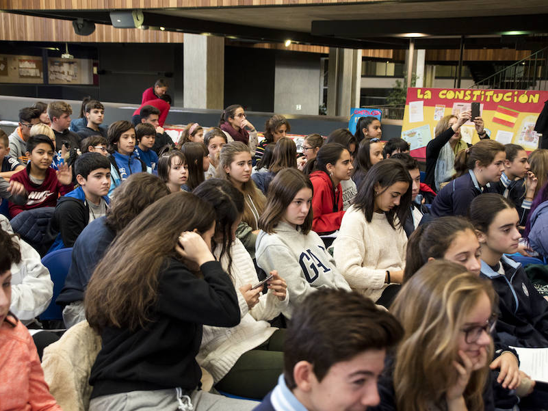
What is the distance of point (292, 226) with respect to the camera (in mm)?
2917

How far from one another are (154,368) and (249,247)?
180cm

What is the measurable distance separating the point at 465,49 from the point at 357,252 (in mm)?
15316

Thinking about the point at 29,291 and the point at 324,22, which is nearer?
the point at 29,291

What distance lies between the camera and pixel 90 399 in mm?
1802

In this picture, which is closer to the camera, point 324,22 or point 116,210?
point 116,210

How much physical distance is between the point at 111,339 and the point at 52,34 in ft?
45.1

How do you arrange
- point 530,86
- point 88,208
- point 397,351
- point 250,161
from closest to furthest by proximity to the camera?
point 397,351 < point 88,208 < point 250,161 < point 530,86

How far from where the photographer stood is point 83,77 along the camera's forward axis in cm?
1803

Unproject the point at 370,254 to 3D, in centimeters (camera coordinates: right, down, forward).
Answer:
(54, 27, 316)

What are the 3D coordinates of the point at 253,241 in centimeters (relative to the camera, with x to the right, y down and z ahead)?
(-13, 22, 352)

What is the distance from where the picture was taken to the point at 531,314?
8.45ft

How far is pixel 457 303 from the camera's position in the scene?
149 centimetres

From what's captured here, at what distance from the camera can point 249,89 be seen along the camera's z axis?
16887 mm

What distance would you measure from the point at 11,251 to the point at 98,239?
0.36m

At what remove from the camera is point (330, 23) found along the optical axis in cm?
884

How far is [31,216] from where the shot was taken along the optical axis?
10.9ft

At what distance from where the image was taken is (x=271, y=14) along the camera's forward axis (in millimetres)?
8023

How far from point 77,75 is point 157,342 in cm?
1785

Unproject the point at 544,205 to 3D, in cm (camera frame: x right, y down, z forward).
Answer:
(165, 0, 341)

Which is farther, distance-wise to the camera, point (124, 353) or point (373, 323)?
point (124, 353)

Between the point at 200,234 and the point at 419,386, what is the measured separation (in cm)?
91

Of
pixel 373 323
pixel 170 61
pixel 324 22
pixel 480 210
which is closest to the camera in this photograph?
pixel 373 323
